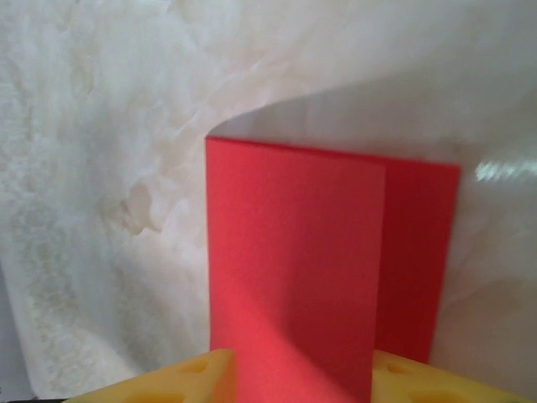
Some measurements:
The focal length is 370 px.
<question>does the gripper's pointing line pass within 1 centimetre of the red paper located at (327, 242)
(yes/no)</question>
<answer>No.</answer>
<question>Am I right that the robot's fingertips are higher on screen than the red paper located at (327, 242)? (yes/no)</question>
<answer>No.</answer>
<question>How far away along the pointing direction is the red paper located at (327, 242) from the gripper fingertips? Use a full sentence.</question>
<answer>The fingertips would draw level with the red paper located at (327, 242) after a forward move of 1.2 centimetres.</answer>
